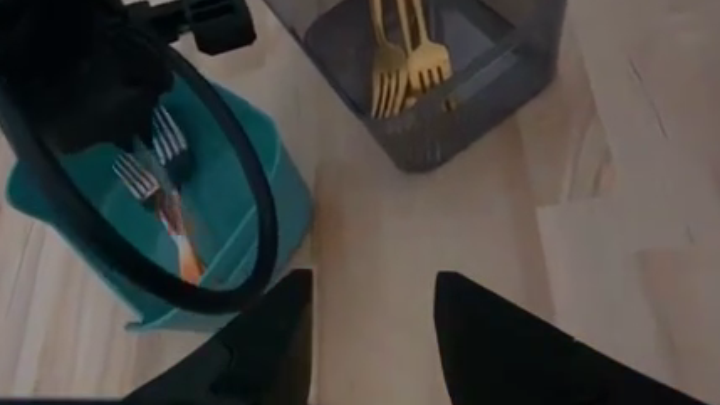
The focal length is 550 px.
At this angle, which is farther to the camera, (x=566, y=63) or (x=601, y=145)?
(x=566, y=63)

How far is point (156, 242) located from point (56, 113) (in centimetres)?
19.6

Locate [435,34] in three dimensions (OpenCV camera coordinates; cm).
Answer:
(5.5, -12.4, 40.5)

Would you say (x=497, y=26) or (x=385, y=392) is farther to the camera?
(x=497, y=26)

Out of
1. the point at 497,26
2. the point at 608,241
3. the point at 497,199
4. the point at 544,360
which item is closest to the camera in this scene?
the point at 544,360

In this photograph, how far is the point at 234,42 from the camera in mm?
285

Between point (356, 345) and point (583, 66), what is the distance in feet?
0.747

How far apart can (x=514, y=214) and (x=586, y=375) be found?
0.271m

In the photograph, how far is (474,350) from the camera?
0.281 feet

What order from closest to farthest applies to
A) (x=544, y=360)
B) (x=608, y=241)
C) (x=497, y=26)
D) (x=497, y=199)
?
(x=544, y=360)
(x=608, y=241)
(x=497, y=199)
(x=497, y=26)

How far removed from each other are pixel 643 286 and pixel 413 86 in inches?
6.90

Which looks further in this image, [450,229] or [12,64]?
[450,229]

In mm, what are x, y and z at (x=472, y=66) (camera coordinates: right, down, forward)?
(60, -72, 294)

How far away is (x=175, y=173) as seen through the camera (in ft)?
1.367

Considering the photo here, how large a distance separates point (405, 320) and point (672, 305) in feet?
0.458

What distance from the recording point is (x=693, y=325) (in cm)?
27.6

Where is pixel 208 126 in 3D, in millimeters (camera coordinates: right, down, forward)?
(-117, -58, 416)

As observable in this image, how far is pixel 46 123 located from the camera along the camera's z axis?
0.223m

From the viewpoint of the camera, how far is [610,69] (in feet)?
1.142

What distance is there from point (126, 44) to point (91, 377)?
0.259 metres

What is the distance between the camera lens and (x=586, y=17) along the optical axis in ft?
1.212

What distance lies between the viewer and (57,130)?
0.227m

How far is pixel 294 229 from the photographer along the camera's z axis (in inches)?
13.26
